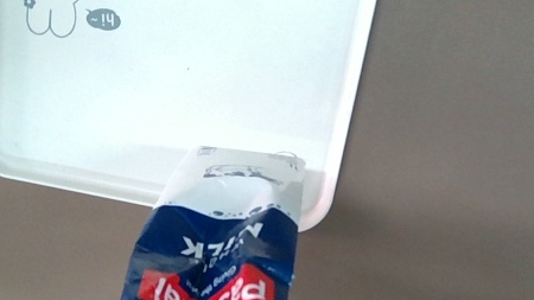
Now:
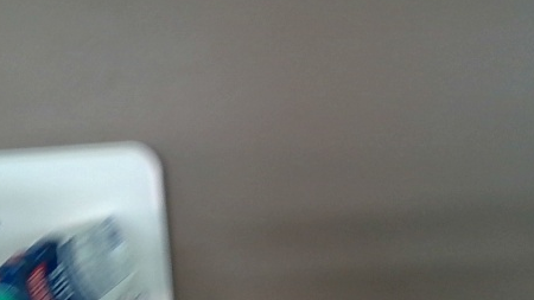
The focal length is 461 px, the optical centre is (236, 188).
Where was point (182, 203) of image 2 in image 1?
[391, 45]
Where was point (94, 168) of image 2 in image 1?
out of view
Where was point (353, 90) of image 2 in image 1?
out of view
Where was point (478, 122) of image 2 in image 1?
out of view
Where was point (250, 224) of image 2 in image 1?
[480, 99]
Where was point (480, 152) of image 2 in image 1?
out of view
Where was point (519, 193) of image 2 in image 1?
out of view
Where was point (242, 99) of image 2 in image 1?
out of view
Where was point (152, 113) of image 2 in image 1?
out of view
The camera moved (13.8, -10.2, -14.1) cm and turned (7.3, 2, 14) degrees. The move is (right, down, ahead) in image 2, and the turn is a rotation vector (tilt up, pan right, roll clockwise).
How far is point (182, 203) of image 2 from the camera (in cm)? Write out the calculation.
In image 1: (391, 45)
Lens distortion: small
Without the rotation = (391, 45) rotated by (-7.3, -2, -14) degrees = (338, 78)
Shift in x = 338 - 182 = 156 px
Pixels from centre = 338 - 236 = 102 px
Depth = (focal length * move right - pixels from centre * move ahead) / shift = (461 * 13.8 - 102 * (-14.1)) / 156 = (6361.8 - (-1438.2)) / 156 = 7800 / 156 = 50.0 cm
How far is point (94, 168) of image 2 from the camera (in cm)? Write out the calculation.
In image 1: out of view, so can't triangulate
Estimated depth: about 50.0 cm
